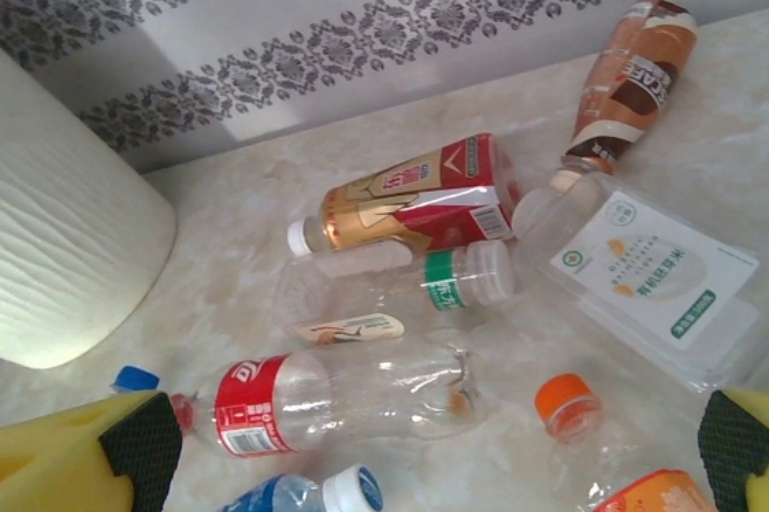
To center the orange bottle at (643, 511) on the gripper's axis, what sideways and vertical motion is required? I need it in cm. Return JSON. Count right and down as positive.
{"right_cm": 8, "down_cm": 13}
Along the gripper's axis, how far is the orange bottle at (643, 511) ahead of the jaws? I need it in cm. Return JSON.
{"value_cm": 7}
